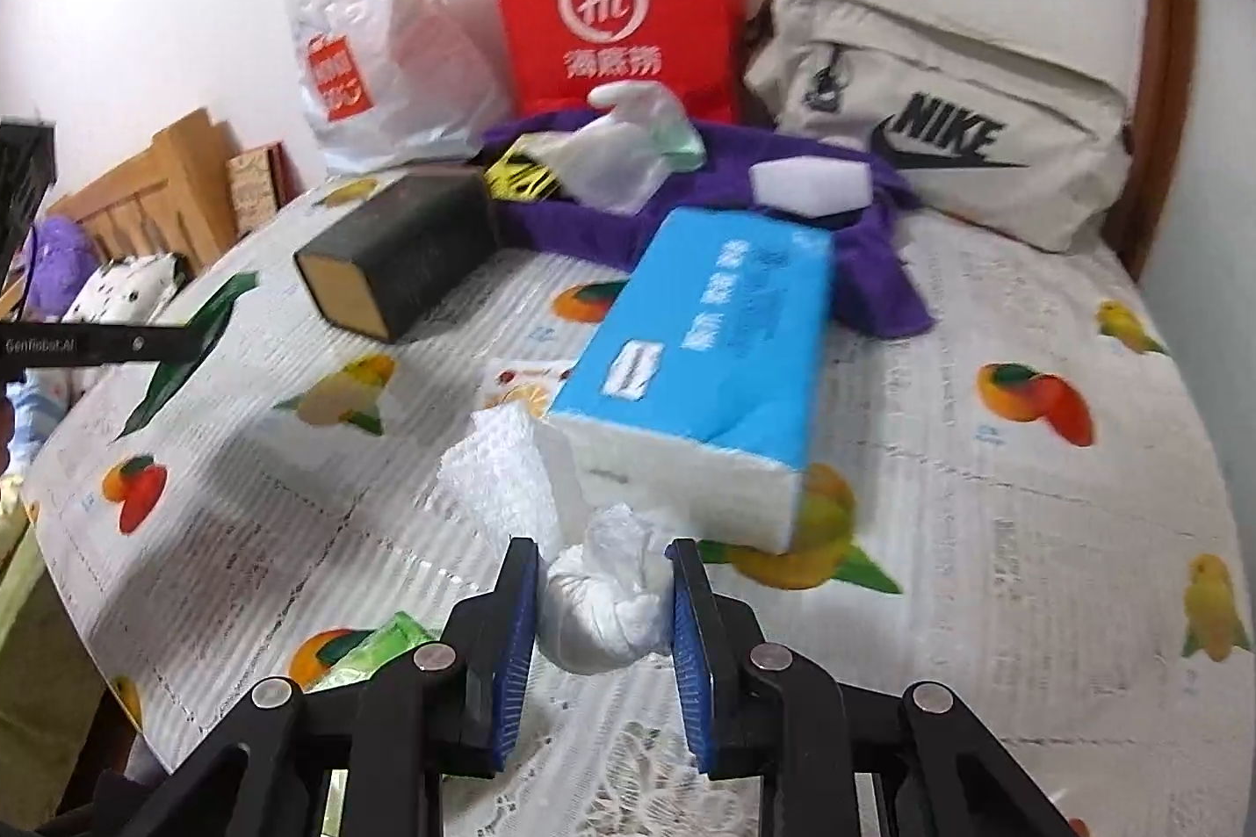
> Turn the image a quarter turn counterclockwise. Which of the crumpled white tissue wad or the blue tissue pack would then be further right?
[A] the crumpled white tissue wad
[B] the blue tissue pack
A
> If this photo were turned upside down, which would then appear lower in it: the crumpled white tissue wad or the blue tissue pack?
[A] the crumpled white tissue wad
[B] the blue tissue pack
B
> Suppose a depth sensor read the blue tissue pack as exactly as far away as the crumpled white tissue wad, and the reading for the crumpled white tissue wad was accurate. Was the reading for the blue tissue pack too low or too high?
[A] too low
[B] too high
A
